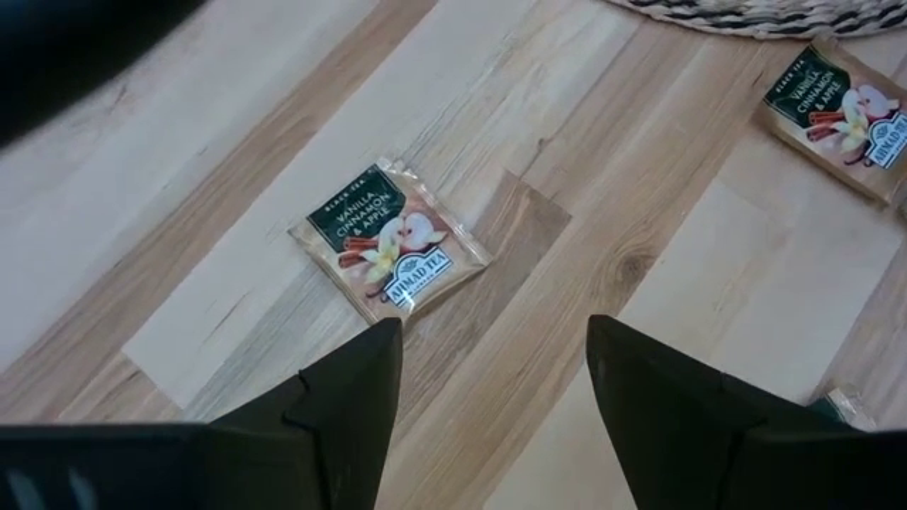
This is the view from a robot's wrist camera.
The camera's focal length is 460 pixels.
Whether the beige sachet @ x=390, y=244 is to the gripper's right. No.
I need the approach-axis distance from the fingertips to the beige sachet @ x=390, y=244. 11.1 centimetres.
